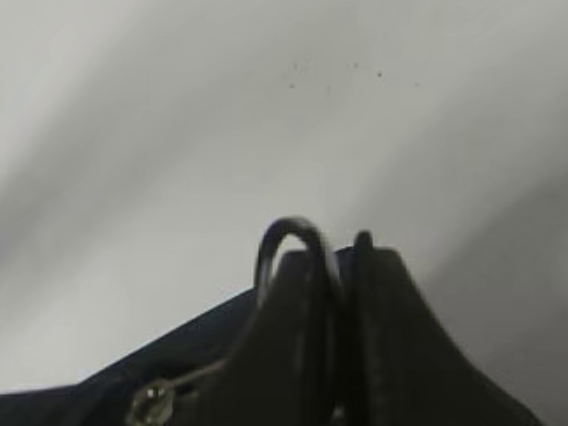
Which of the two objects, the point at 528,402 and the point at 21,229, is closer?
the point at 528,402

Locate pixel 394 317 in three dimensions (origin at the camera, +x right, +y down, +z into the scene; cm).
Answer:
(1.2, 1.1, 9.6)

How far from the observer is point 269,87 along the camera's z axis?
44.0cm

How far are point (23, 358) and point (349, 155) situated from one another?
0.705 ft

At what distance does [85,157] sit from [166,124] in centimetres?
6.4

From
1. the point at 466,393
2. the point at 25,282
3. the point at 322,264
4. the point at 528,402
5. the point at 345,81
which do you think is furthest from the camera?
the point at 25,282

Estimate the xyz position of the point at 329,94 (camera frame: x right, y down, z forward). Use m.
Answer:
(0.022, -0.057, 0.412)

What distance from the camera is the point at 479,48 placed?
1.198 feet

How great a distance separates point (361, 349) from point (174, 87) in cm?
40.9

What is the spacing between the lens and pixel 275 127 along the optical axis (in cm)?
42.7

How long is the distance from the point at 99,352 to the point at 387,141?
0.595 feet

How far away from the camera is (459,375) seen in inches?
3.35

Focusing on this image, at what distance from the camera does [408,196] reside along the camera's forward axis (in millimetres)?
362

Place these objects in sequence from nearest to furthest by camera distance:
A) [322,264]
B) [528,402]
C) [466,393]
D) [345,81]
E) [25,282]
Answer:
[466,393] → [322,264] → [528,402] → [345,81] → [25,282]

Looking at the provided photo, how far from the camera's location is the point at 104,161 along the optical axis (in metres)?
0.503

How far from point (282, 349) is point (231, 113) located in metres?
0.367

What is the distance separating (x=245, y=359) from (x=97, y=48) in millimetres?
492

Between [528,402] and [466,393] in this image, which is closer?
[466,393]

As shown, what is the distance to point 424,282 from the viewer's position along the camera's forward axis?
34.4 centimetres

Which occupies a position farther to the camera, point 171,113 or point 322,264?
point 171,113

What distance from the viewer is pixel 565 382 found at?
29.6 cm

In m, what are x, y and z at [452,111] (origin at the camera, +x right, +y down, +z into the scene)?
(0.072, -0.043, 0.363)

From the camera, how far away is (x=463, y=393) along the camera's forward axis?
0.082m
